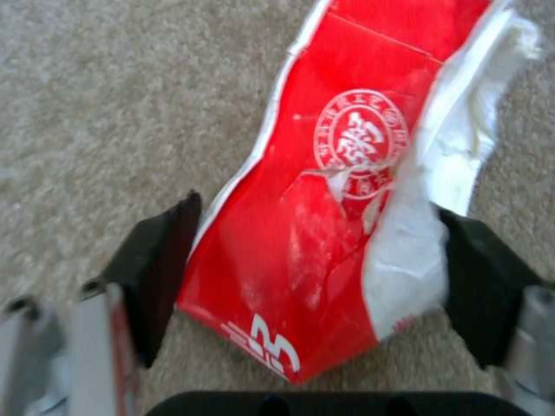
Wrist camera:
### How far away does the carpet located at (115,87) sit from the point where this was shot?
approximately 15.5 cm

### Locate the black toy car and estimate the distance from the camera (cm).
not found

